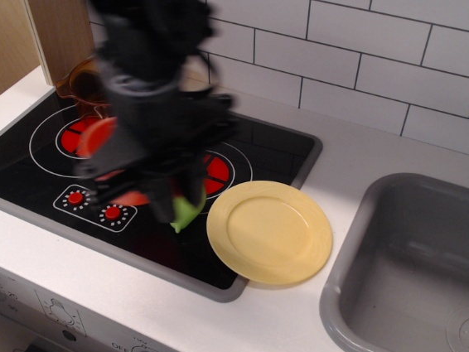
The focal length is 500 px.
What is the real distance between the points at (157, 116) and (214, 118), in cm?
4.3
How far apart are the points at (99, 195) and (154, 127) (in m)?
0.05
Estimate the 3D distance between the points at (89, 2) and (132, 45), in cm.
2.8
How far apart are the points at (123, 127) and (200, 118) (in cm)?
4.4
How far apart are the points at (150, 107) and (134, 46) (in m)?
0.04
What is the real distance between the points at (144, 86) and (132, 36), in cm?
2.6
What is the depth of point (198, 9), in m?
0.23
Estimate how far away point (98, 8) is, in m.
0.22
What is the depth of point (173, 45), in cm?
22.6
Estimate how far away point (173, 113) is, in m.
0.27
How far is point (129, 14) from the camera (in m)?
0.22
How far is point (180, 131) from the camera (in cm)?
27.9
